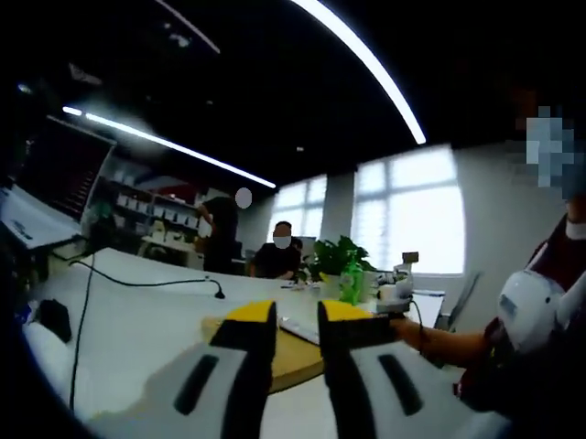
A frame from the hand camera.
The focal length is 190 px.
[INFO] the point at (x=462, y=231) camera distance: 1.660 meters
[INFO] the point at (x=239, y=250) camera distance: 3.665 meters
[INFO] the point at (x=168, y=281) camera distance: 0.583 meters
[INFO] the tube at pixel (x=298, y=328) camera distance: 0.368 meters
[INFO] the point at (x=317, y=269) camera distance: 1.084 meters
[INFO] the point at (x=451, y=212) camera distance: 1.827 meters
